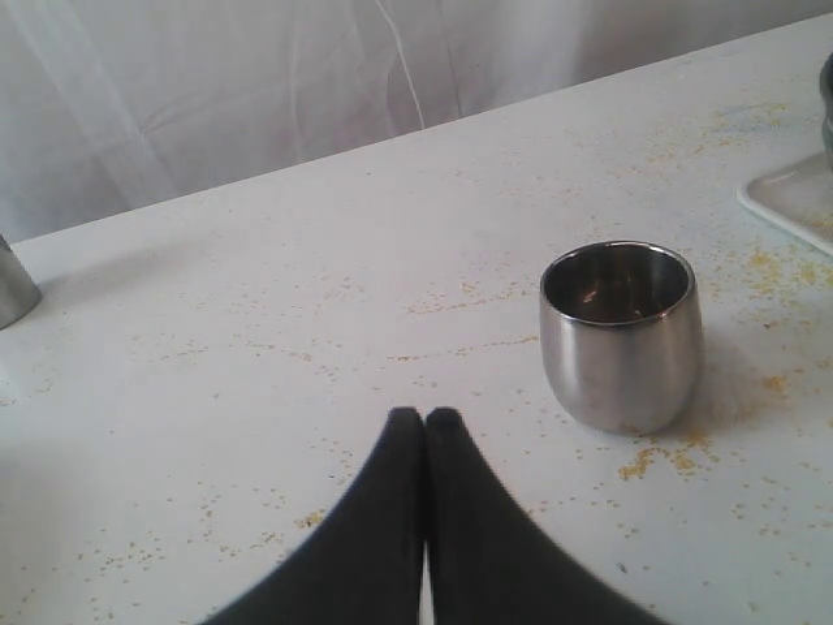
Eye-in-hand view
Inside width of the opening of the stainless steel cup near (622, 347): 5.8 cm
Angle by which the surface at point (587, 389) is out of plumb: 0 degrees
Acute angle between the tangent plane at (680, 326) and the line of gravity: 4 degrees
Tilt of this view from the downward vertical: 54 degrees
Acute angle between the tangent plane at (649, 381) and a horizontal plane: 88 degrees
